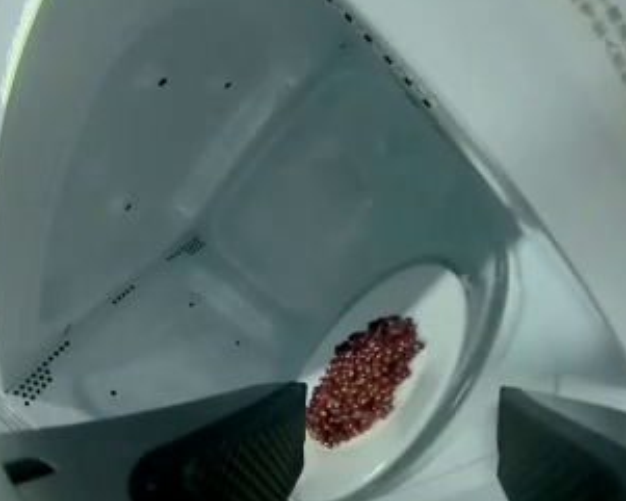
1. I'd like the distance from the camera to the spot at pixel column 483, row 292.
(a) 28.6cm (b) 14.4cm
b
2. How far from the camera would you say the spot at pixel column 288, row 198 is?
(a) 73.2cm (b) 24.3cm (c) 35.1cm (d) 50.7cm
c
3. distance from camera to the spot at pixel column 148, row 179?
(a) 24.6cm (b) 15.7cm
a
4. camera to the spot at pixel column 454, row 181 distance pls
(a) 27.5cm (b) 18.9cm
a
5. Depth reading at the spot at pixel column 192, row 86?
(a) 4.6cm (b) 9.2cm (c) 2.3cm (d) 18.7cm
d
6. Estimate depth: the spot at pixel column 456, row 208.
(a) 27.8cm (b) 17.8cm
a
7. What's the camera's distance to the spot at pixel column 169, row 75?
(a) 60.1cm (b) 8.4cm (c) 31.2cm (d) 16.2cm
d
